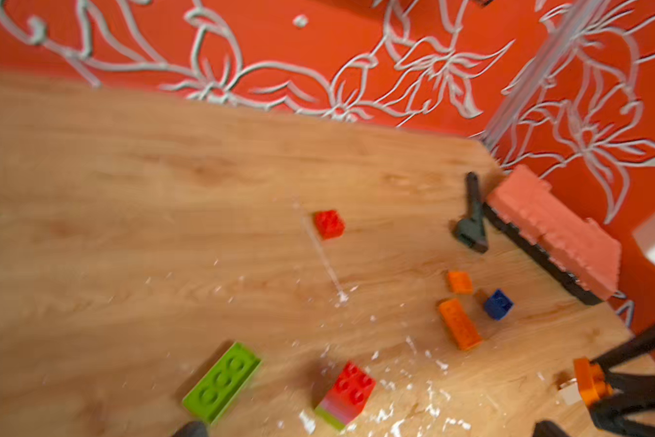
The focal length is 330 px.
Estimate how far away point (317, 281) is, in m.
0.409
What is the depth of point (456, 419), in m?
0.371
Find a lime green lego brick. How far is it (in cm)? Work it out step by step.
Location: (207, 400)
Edge pixels: (209, 371), (235, 395)
Apparent span = √((235 − 209)² + (395 − 371)²) = 35 px
Real span ≈ 3.1 cm
Depth = focal length × real span / apparent span = 330 × 3.1 / 35 = 29.2 cm
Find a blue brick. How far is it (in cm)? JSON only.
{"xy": [497, 306], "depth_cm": 47.8}
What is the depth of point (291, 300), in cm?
38.0
